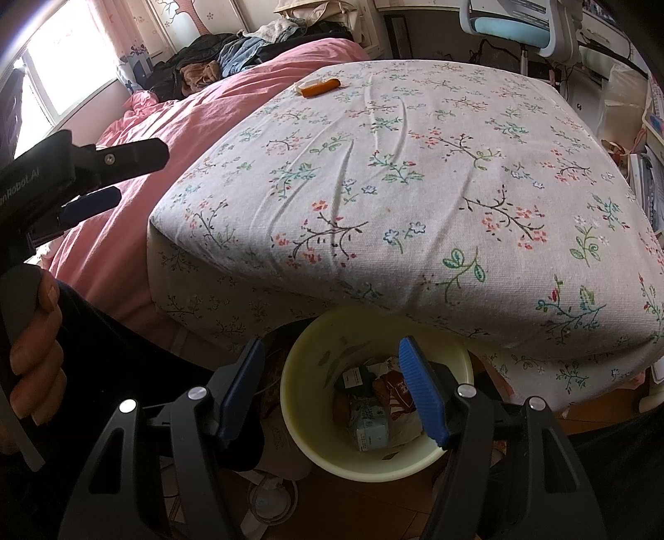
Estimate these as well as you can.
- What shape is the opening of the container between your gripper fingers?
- Round.
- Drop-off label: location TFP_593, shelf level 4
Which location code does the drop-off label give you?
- TFP_593
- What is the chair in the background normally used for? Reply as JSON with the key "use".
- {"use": "sitting on"}
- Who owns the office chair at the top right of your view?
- Can't tell from the photo.
- Range to point (294, 67)?
- 41.9 cm
